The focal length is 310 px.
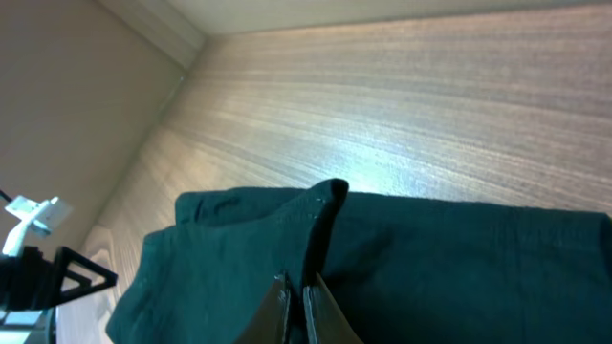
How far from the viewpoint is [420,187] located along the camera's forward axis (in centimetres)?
27.4

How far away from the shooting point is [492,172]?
0.241 metres

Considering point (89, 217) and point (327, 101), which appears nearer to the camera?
point (327, 101)

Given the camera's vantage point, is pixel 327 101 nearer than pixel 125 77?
Yes

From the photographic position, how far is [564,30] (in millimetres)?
250

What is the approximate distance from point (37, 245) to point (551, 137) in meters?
1.031

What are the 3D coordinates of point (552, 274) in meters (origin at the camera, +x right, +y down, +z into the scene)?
(0.146, 0.061, 0.180)

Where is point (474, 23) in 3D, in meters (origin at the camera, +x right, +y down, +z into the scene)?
(0.171, -0.147, 0.307)

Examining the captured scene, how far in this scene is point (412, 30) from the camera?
1.171 ft

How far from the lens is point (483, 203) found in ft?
0.736

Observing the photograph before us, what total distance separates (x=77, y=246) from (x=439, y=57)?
0.926 meters

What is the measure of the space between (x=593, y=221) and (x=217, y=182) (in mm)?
436

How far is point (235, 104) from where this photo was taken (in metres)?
0.561

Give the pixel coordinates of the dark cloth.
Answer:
(459, 268)

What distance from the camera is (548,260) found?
18.4cm

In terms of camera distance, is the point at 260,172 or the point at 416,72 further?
the point at 260,172

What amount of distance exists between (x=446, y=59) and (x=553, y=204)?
0.565ft

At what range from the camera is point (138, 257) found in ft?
1.823
